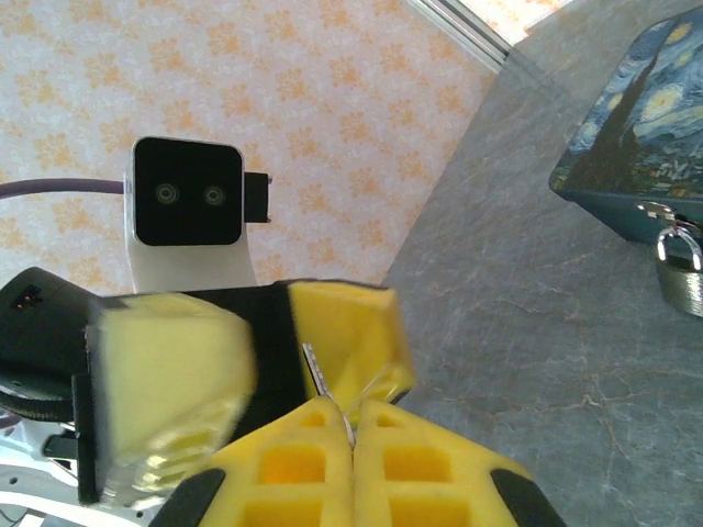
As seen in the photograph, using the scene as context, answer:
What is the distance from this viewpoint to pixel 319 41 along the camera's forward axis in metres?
0.71

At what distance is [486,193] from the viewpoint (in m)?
0.54

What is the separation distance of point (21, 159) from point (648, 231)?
77.5cm

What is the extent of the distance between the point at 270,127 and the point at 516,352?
0.54 metres

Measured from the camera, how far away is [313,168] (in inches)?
28.86

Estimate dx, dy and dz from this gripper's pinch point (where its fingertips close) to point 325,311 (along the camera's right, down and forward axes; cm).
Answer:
(-1.1, -1.7, 5.7)

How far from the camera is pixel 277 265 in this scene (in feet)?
2.41

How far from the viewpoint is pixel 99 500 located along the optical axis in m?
0.11

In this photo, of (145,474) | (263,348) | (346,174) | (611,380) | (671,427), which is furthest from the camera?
(346,174)

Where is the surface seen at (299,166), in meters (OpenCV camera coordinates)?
(-0.096, -0.158, 0.727)

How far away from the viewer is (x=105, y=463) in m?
0.09

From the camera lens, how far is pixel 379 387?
0.12m

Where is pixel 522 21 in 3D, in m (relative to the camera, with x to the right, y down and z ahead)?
(0.274, -0.394, 0.702)

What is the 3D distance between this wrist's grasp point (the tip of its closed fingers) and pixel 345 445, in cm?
2.3

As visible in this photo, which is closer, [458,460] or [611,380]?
[458,460]

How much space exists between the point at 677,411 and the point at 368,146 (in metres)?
0.61

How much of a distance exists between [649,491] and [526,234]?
0.25 m

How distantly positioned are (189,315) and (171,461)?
0.04m

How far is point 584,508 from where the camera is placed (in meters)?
0.24

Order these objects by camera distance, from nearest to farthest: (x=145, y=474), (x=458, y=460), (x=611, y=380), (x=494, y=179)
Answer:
(x=458, y=460)
(x=145, y=474)
(x=611, y=380)
(x=494, y=179)

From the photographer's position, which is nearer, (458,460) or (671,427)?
(458,460)

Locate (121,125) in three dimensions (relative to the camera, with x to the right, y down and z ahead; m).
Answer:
(-0.359, -0.206, 0.652)

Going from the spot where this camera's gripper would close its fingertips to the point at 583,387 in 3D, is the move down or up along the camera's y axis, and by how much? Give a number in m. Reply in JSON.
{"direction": "down", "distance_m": 0.049}

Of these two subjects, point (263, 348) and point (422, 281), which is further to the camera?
point (422, 281)

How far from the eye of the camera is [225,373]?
0.09m

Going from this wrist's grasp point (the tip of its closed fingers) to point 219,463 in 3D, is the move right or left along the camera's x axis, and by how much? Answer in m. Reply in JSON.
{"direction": "left", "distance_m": 0.021}

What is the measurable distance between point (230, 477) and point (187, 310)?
0.172ft
